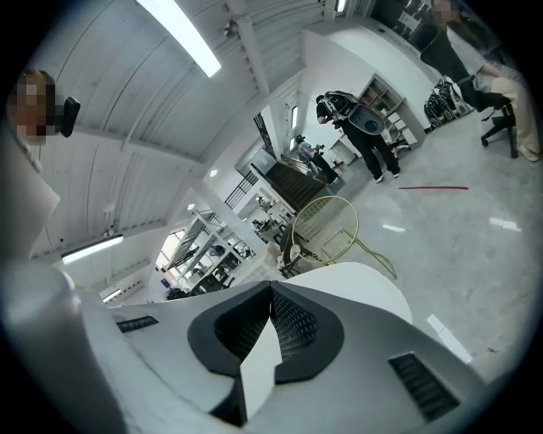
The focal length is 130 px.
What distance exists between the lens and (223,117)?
1884 millimetres

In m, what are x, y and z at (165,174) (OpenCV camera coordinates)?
(-1.893, -0.748, 1.841)

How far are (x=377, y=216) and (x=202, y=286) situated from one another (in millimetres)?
2310

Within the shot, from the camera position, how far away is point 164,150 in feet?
4.484

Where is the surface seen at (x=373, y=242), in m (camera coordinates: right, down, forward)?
(0.950, 0.251, 1.003)

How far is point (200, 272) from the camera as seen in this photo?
2.328 meters

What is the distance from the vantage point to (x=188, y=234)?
6.892 feet

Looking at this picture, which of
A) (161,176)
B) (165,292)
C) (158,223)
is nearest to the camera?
(161,176)

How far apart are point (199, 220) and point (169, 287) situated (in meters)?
4.751

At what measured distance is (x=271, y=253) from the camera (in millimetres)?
1374

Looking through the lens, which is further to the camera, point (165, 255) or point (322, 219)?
point (165, 255)

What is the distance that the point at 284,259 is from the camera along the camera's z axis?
1.194 metres

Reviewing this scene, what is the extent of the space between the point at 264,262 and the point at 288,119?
13.880 feet

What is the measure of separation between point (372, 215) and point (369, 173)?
1.269 meters

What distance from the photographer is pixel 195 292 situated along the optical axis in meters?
1.425

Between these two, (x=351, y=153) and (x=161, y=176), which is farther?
(x=351, y=153)

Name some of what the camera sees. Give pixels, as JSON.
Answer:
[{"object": "cushion", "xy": [259, 369]}]

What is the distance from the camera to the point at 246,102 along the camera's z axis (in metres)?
1.964
